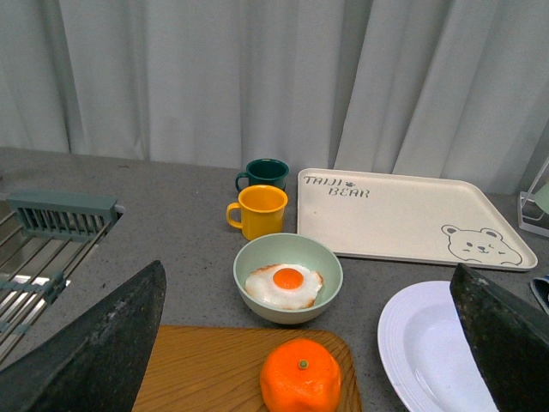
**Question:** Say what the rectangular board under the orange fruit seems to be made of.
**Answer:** Wood

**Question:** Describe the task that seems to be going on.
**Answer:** Possibly picking up the orange fruit

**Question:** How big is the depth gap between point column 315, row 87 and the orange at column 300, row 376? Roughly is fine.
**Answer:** 347 millimeters

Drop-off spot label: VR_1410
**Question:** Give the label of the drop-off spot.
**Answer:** VR_1410

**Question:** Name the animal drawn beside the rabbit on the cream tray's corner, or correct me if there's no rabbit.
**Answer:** No rabbit; only a bear face

